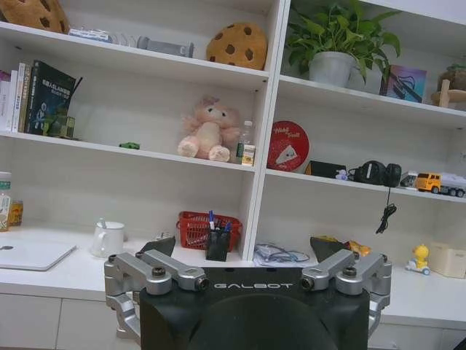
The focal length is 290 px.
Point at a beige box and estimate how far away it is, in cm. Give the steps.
Position in the image: (447, 260)
Edge pixels: (445, 275), (449, 247)
Size in the image = sqrt((449 - 445)**2 + (275 - 247)**2) = 28 px
Actual size ~ 12.3 cm
Depth = focal length * actual size / size in the image = 290 * 12.3 / 28 = 127.4 cm
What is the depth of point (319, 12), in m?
1.102
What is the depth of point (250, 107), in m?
1.264
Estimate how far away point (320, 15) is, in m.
1.031
